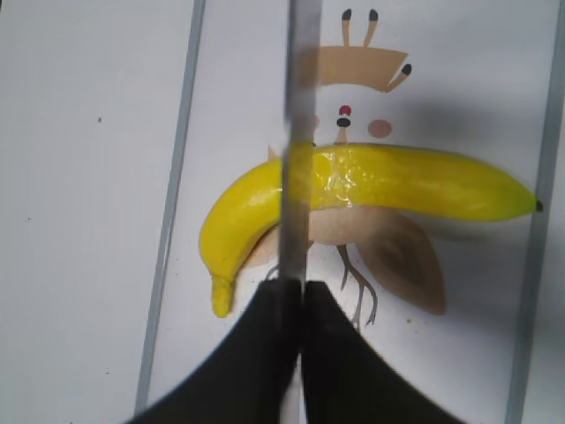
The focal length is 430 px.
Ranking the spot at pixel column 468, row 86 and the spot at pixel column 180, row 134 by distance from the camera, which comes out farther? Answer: The spot at pixel column 180, row 134
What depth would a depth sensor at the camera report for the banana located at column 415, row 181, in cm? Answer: Approximately 22.2 centimeters
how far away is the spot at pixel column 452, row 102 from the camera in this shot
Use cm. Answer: Approximately 23.9 centimeters
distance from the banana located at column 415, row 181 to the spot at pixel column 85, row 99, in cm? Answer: Approximately 23.4 centimeters
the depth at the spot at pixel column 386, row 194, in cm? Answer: Approximately 22.4 centimeters
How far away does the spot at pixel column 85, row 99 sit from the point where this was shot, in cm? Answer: Approximately 30.9 centimeters
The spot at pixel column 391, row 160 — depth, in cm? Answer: Approximately 22.7 centimeters
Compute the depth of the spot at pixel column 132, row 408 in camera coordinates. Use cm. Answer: Approximately 30.1 centimeters
